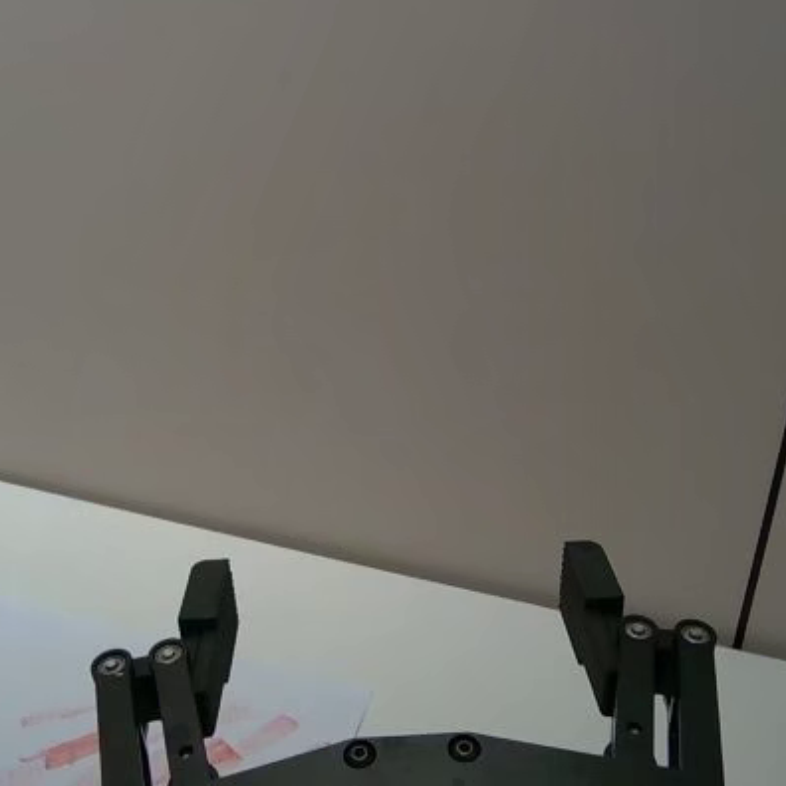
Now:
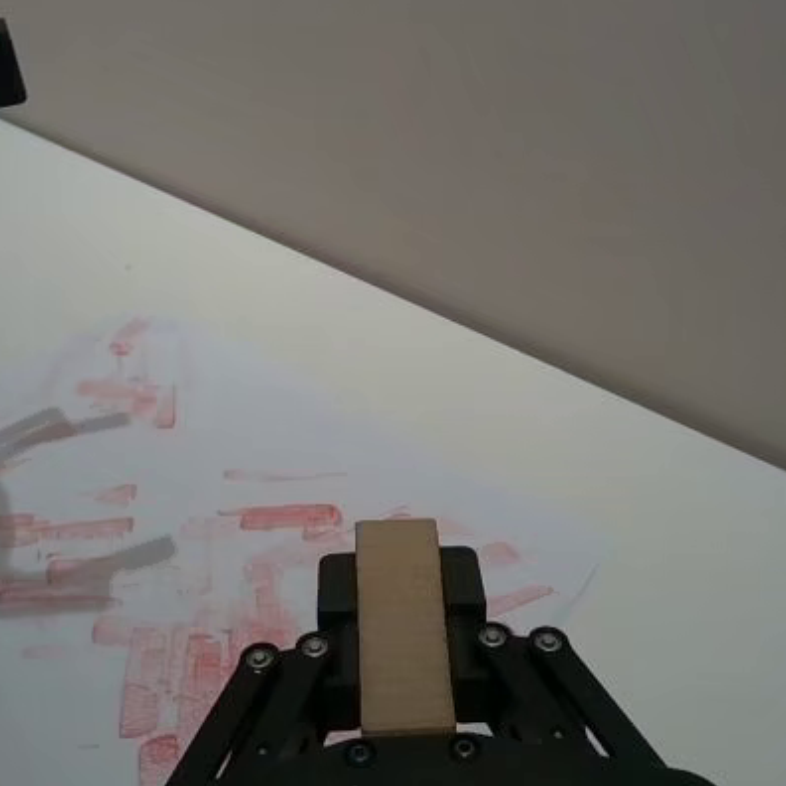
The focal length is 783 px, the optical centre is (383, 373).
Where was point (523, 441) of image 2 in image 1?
[286, 625]
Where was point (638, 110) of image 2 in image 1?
[323, 345]
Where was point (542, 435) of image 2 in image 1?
[301, 616]
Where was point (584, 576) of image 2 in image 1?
[351, 726]
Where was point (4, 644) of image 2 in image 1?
out of view
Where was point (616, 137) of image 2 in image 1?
[312, 367]
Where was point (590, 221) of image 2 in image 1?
[307, 432]
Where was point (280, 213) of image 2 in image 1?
[39, 464]
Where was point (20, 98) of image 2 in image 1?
out of view
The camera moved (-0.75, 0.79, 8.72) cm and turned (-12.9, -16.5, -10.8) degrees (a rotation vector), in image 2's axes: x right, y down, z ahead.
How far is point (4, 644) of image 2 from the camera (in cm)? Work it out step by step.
Match in image 1: out of view, so can't triangulate
Depth by eye ≈ 26.8 cm
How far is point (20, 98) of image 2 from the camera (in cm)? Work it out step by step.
Match in image 1: out of view, so can't triangulate
Depth by eye ≈ 20.8 cm
